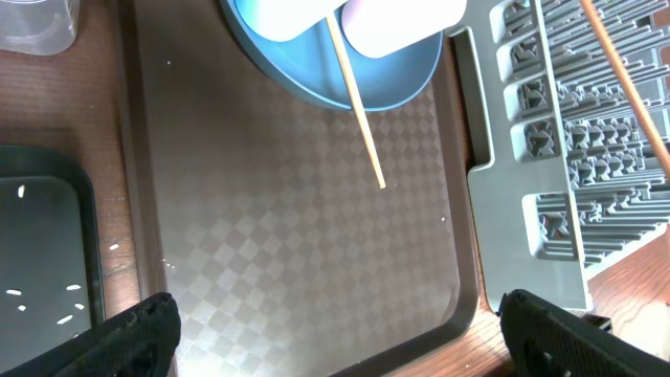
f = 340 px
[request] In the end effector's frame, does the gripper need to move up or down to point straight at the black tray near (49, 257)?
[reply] Move the gripper down.
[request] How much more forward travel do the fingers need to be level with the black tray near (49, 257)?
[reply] Around 7.9cm to go.
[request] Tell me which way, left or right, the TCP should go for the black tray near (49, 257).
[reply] Left for the black tray near (49, 257).
